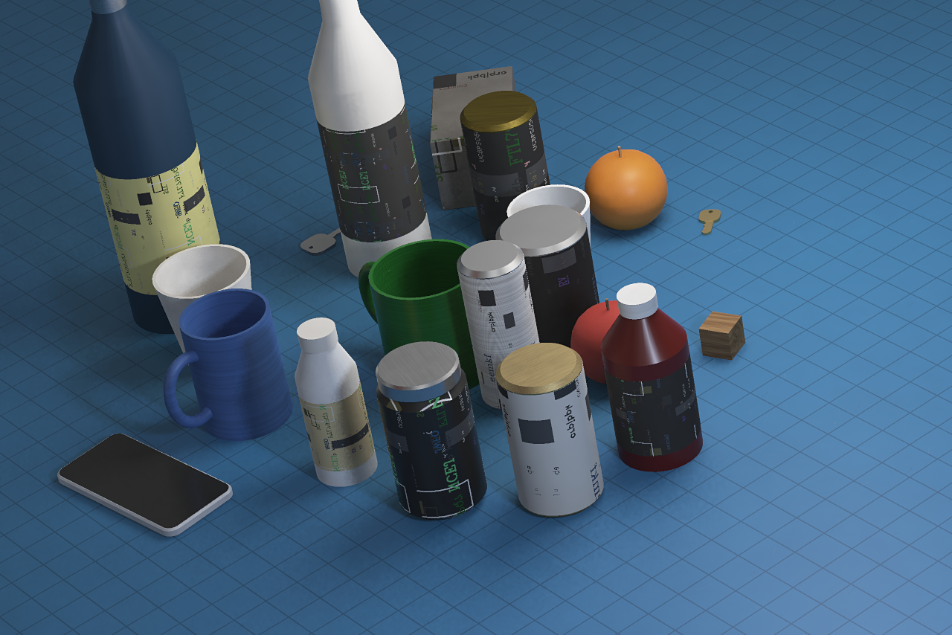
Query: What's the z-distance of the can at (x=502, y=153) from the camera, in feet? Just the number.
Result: 9.4
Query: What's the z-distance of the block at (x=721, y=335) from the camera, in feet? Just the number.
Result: 8.9
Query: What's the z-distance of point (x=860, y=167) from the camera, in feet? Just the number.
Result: 9.6
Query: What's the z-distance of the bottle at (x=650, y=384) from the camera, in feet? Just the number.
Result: 8.4
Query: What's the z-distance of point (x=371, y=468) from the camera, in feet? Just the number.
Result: 8.7
